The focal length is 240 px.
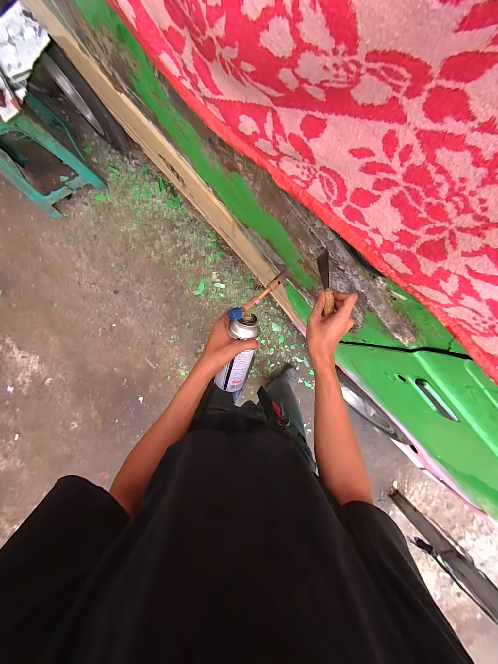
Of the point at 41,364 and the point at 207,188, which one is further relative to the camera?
the point at 41,364

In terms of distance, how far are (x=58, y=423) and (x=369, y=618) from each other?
155.2cm

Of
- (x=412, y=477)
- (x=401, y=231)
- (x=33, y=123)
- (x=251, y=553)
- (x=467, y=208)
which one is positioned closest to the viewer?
(x=251, y=553)

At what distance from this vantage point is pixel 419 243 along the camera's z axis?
1.009 ft

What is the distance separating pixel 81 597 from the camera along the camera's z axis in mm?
179

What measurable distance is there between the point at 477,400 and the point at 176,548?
1.763 ft

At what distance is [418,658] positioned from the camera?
178mm

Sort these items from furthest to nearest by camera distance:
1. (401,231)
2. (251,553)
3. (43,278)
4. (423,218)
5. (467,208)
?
(43,278), (401,231), (423,218), (467,208), (251,553)

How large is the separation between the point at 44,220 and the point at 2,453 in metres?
1.224

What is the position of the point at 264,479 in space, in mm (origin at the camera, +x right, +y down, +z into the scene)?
(20, 187, 305)

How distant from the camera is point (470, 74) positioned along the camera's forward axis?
18.2cm

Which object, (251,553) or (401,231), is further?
(401,231)

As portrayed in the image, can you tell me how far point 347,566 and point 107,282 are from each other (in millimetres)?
1414

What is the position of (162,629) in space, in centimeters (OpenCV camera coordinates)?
(-5.8, 20.0, 16.1)

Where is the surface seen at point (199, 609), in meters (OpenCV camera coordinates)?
(-0.036, 0.200, 0.173)

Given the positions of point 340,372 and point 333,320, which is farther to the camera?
point 340,372

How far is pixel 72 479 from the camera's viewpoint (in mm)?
286

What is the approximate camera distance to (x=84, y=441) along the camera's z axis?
4.268 feet

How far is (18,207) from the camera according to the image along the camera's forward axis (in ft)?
4.002

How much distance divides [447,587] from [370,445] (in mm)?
1416

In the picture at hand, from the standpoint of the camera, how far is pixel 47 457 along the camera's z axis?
49.60 inches

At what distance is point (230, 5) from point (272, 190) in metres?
0.219

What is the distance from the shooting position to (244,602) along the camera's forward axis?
18.2 cm
